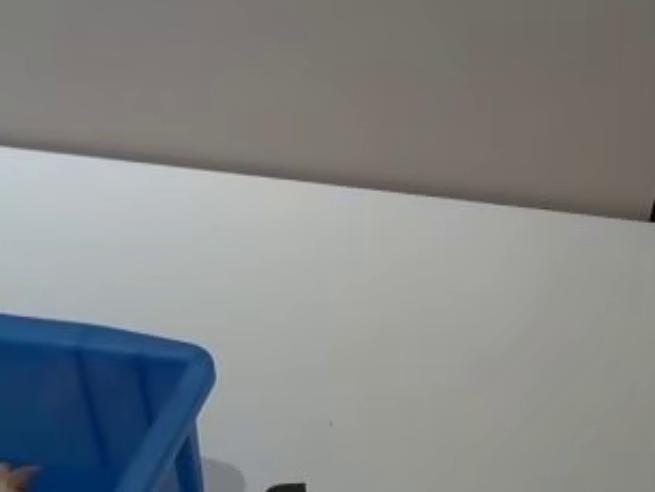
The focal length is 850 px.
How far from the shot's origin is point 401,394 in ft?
1.32

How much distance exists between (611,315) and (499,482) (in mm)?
141

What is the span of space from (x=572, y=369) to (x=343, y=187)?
8.58 inches

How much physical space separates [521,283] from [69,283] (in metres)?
0.25

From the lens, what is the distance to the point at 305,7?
1.704 ft

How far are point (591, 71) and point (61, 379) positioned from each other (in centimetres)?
34.0

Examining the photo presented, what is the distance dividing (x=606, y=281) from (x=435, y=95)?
15.8 cm

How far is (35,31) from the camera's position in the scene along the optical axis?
0.57 meters

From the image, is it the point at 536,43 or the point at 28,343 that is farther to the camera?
the point at 536,43

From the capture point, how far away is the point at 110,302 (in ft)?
1.54

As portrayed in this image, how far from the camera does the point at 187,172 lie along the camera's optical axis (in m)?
0.59

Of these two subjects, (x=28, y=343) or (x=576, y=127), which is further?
(x=576, y=127)

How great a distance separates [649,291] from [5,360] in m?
0.33

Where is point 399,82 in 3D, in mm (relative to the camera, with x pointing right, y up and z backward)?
(46, 102, -529)

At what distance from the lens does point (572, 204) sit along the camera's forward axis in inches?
21.43

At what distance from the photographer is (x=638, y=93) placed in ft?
1.62

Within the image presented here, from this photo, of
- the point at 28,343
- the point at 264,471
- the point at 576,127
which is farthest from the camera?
the point at 576,127

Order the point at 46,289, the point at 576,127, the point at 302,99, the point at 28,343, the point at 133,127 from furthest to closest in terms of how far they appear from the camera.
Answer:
the point at 133,127, the point at 302,99, the point at 576,127, the point at 46,289, the point at 28,343

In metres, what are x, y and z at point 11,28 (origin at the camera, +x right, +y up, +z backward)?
(-0.197, 0.137, -0.576)

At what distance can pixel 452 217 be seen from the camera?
53.8 cm

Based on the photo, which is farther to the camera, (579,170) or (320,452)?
(579,170)

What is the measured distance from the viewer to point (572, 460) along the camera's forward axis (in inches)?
14.27

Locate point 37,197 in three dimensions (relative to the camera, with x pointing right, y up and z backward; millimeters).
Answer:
(-177, 29, -558)
